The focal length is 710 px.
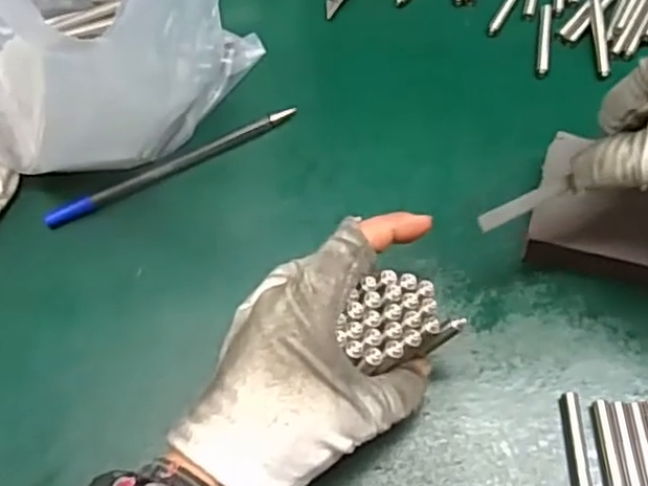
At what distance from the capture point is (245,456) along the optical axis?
0.283 meters

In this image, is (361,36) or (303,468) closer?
(303,468)

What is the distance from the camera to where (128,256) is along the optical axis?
1.299 ft

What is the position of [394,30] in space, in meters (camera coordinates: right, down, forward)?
(0.046, -0.139, 0.450)

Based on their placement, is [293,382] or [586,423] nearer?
[293,382]

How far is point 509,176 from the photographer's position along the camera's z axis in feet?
1.265

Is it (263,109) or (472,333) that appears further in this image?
(263,109)

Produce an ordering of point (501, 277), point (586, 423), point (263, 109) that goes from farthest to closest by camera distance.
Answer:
point (263, 109), point (501, 277), point (586, 423)

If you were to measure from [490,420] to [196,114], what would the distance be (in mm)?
230

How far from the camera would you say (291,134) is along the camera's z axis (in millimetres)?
419

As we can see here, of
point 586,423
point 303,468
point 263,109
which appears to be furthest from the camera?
point 263,109

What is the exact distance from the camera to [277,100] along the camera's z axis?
0.431 metres

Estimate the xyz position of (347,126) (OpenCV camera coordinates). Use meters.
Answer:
(0.015, -0.070, 0.418)

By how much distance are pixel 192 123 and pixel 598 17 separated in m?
0.262

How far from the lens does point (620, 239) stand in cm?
33.6

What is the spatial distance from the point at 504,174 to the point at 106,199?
0.715 feet

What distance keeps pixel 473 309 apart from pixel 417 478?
8.3cm

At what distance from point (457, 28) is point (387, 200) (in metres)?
0.139

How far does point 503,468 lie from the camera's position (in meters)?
0.324

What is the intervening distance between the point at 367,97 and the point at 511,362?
179mm

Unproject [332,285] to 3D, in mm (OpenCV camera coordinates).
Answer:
(5, 16, 299)

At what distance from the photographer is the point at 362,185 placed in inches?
15.71

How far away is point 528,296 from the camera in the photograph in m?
0.359
